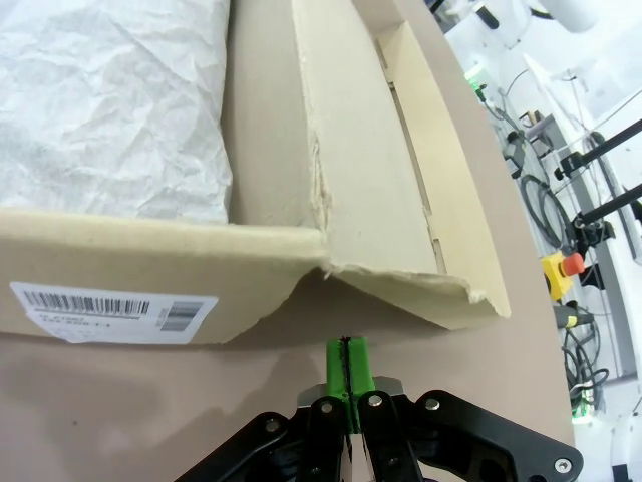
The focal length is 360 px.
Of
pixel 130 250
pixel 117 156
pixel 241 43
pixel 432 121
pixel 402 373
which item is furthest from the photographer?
pixel 432 121

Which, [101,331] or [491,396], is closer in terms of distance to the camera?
[101,331]

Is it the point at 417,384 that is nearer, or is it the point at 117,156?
the point at 117,156

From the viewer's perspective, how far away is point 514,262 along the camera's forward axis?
1.123 ft

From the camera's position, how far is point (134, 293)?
0.227ft

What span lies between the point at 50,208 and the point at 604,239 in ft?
3.308

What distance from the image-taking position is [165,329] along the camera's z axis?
0.096 metres

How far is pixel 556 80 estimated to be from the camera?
1021mm

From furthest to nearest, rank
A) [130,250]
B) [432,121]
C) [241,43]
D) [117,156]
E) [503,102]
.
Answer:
[503,102], [432,121], [241,43], [117,156], [130,250]

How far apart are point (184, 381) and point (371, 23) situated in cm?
39.6

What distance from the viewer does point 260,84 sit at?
0.400ft

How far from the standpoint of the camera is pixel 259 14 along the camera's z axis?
13.9 cm

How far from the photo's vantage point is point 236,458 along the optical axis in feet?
0.261

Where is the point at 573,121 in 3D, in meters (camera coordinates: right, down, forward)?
(0.797, -0.453, 0.928)

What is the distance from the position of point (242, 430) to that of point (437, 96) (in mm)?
316

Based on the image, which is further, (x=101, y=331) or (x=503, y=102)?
(x=503, y=102)

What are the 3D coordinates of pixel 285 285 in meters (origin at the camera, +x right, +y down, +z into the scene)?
(-0.010, 0.006, 0.081)

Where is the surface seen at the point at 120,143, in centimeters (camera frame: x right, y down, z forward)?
(-5.3, -3.0, 8.0)

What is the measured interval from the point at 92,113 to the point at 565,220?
3.176 feet

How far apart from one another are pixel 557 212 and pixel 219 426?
0.910 m

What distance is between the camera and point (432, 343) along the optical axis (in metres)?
0.243

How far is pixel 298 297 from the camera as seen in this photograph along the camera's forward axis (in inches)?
7.88
